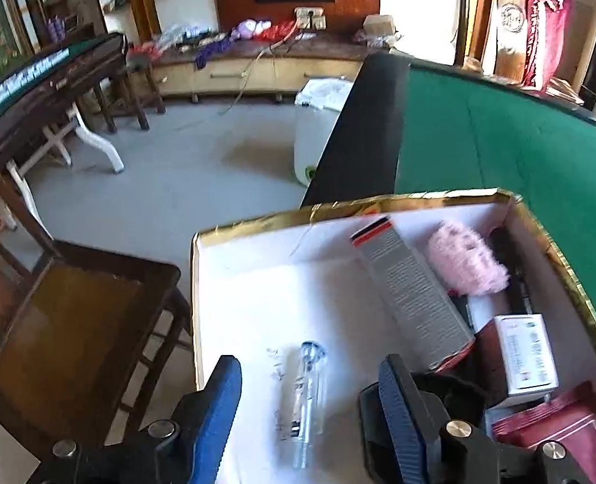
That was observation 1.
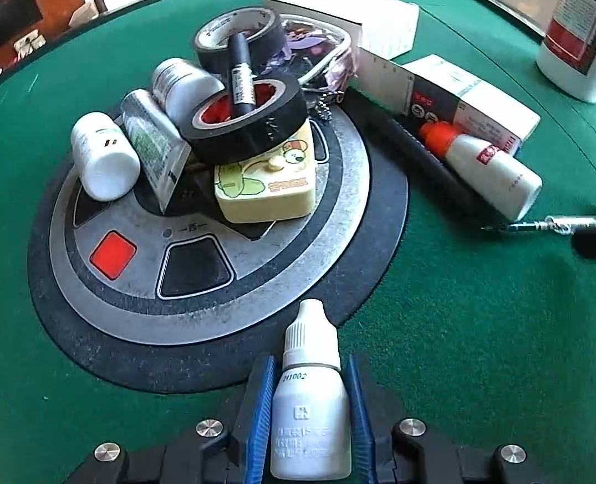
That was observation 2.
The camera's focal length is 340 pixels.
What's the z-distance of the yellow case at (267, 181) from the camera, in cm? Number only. 15.2
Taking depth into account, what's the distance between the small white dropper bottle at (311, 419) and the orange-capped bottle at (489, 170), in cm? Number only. 13.2
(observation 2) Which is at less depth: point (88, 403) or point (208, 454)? point (208, 454)
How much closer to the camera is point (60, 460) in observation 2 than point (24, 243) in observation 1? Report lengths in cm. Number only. 117.7
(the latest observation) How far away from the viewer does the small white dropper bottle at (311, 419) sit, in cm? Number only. 9.4
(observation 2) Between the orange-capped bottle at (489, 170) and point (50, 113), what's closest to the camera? orange-capped bottle at (489, 170)
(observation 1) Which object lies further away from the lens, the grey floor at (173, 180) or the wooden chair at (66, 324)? grey floor
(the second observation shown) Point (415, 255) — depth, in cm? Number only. 15.3
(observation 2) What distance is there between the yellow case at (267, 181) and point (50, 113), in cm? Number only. 28.1
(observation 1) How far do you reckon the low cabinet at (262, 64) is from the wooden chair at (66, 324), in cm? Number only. 157.8
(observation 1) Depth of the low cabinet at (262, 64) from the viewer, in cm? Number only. 162.5
